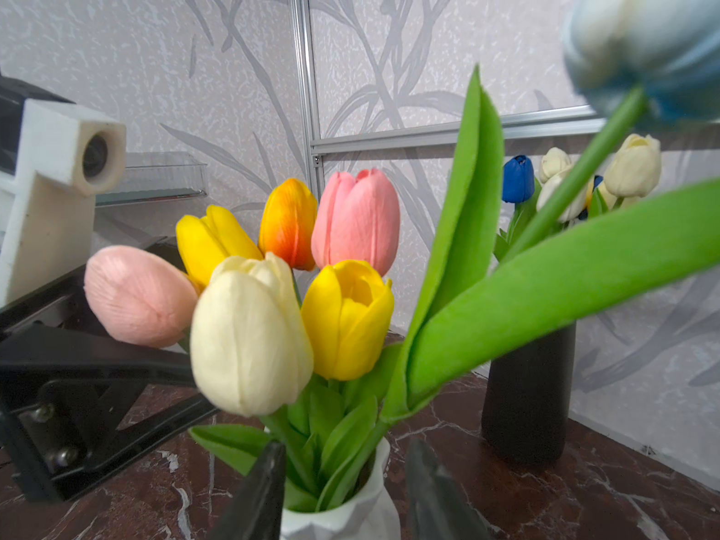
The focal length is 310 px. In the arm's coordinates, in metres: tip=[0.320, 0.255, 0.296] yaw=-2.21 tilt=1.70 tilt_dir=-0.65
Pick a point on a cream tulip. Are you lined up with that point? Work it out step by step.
Cream tulip: pixel (633, 174)
Going straight down, the gripper lands: below the picture
Gap right in the picture ≈ 0.223 m
Gap up in the picture ≈ 0.164 m
Picture right, in the arm's axes = (cos(yaw), sin(yaw)) = (cos(-2.21), sin(-2.21)) = (-0.597, -0.803)
Picture up, in the arm's axes = (-sin(yaw), cos(yaw)) = (0.803, -0.597)
Move = gap right × picture right + gap up × picture up = 0.223 × (-0.597, -0.803) + 0.164 × (0.803, -0.597) = (-0.001, -0.277) m
New position = tip + move = (0.320, 0.255) + (-0.001, -0.277) = (0.319, -0.022) m
Distance to move = √((-0.001)² + (-0.277)²) = 0.277 m
Lined up (within 0.02 m)? 0.277 ≥ 0.02, so no
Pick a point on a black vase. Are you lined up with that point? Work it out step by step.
Black vase: pixel (516, 408)
Going straight down, the gripper lands: below the picture
Gap right in the picture ≈ 0.202 m
Gap up in the picture ≈ 0.229 m
Picture right, in the arm's axes = (cos(yaw), sin(yaw)) = (cos(-2.21), sin(-2.21)) = (-0.597, -0.803)
Picture up, in the arm's axes = (-sin(yaw), cos(yaw)) = (0.803, -0.597)
Move = gap right × picture right + gap up × picture up = 0.202 × (-0.597, -0.803) + 0.229 × (0.803, -0.597) = (0.063, -0.299) m
New position = tip + move = (0.320, 0.255) + (0.063, -0.299) = (0.383, -0.044) m
Distance to move = √(0.063² + (-0.299)²) = 0.306 m
Lined up (within 0.02 m)? 0.306 ≥ 0.02, so no
